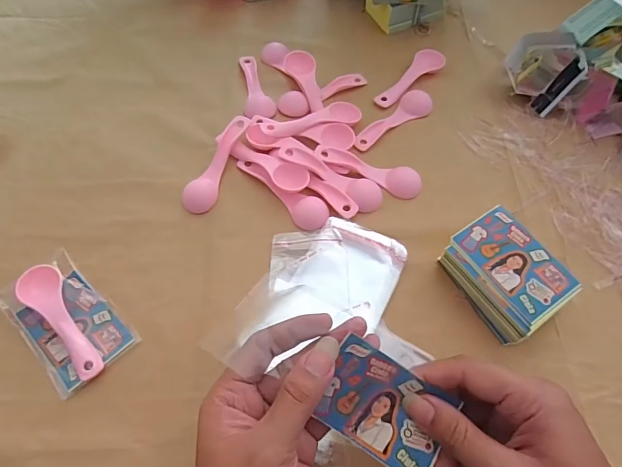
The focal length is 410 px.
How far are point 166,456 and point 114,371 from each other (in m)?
0.080

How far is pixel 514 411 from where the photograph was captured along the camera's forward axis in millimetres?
230

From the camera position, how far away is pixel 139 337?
0.342 m

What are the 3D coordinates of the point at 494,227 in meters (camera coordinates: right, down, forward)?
(0.159, -0.005, 0.352)

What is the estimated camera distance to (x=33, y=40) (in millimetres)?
529

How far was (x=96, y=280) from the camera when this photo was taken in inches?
14.37

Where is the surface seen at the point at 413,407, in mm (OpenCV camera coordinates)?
(65, 110, 255)

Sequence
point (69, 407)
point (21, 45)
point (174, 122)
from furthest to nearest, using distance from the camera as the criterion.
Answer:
point (21, 45), point (174, 122), point (69, 407)

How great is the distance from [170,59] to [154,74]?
0.100 feet

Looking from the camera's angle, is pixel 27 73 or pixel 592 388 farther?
pixel 27 73

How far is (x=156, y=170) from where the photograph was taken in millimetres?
436

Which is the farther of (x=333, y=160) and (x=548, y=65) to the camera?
(x=548, y=65)

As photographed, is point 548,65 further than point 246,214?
Yes

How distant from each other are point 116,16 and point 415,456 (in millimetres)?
614

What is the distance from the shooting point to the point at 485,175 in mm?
421

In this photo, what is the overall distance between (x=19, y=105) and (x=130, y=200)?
8.24 inches

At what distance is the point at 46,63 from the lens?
51.0 centimetres

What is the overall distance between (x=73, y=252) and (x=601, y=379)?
0.465 metres

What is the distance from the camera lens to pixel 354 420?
0.259m

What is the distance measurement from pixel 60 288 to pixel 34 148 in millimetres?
188

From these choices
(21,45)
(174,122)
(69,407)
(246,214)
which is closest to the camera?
(69,407)

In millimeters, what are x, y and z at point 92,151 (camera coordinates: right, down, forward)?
(-238, -89, 442)

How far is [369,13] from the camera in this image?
1.842 feet
